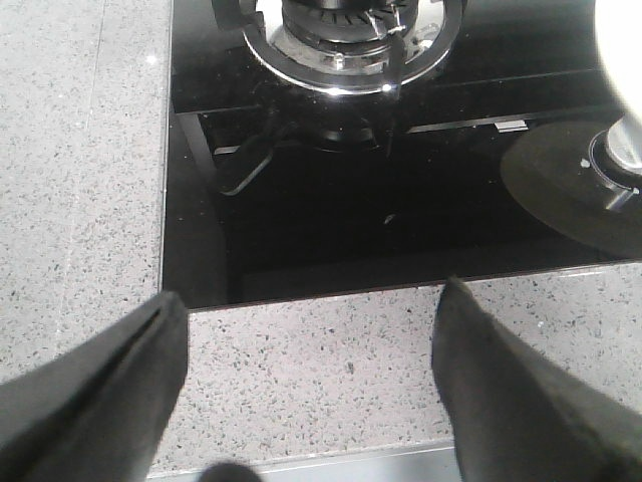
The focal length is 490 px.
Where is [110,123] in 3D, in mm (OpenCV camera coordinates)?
(-157, -71, 368)

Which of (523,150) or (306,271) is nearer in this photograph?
(306,271)

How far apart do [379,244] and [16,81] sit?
1.030ft

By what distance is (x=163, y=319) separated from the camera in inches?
3.83

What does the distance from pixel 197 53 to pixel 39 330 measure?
23.3 centimetres

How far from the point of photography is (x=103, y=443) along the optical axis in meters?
0.077

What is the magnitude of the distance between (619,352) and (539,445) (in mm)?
247

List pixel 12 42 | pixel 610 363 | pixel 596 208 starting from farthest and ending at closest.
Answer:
pixel 12 42 → pixel 596 208 → pixel 610 363

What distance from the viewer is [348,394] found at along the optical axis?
27.1cm

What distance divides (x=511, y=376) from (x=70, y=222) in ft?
1.034

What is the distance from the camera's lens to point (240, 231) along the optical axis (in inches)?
12.55

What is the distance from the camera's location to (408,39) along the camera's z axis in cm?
38.2

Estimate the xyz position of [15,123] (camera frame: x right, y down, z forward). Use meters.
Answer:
(-0.229, -0.071, 0.370)

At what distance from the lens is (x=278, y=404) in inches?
10.59

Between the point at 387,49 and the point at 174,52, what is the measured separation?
0.561ft

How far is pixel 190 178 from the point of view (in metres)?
0.340

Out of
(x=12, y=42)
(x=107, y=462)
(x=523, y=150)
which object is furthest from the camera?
(x=12, y=42)

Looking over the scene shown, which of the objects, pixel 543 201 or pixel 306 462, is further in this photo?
pixel 543 201

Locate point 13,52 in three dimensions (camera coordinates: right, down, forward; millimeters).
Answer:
(-253, -136, 406)

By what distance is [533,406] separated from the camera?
3.04 inches

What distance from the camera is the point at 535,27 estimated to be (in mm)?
398

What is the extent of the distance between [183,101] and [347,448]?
0.266 meters
